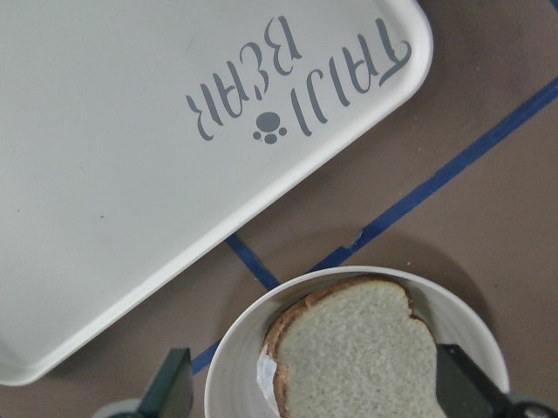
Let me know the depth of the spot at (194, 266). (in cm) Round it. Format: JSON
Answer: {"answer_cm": 28}
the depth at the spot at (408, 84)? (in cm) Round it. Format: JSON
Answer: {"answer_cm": 24}
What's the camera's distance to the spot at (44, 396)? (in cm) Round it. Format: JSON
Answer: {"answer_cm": 30}
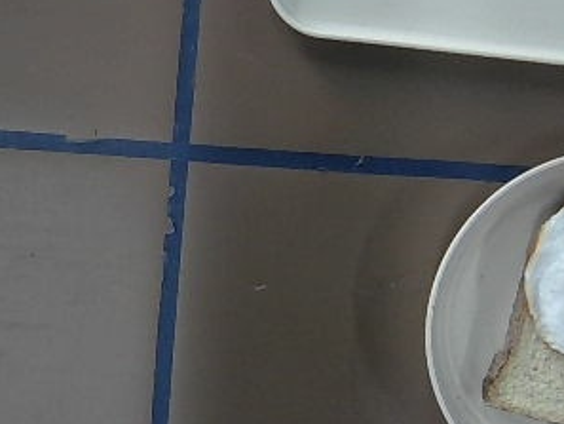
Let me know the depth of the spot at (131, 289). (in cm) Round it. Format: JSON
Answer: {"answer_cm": 49}
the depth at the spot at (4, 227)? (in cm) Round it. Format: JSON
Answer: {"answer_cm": 48}
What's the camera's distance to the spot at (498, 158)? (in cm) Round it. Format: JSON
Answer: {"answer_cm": 51}
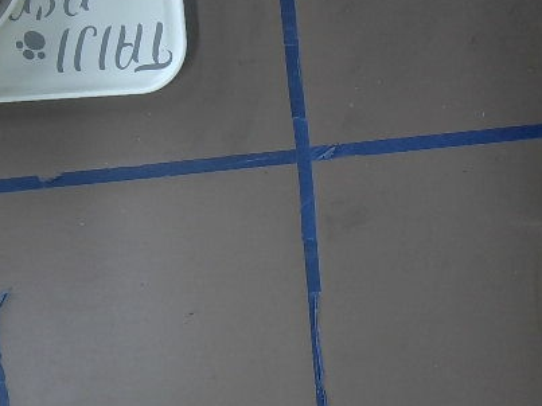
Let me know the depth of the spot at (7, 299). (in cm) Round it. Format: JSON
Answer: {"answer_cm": 46}
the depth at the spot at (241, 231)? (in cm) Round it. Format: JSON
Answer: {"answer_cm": 45}
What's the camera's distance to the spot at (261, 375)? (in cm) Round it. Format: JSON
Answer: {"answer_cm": 47}
